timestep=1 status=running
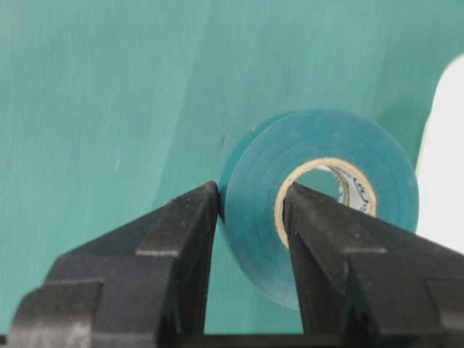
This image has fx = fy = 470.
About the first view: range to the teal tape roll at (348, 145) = 16.7 cm
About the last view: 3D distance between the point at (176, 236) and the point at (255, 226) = 6.3 cm
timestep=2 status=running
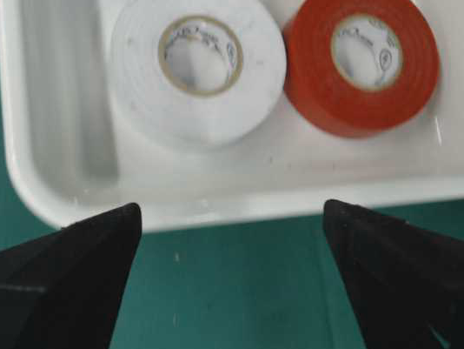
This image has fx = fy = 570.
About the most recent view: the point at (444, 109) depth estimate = 28.5 cm
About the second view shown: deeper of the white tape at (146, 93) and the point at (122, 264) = The white tape at (146, 93)
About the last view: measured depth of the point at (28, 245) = 10.9 cm
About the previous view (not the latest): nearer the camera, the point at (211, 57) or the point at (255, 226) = The point at (255, 226)
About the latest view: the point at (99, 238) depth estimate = 11.7 cm
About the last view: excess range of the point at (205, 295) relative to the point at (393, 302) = 11.9 cm
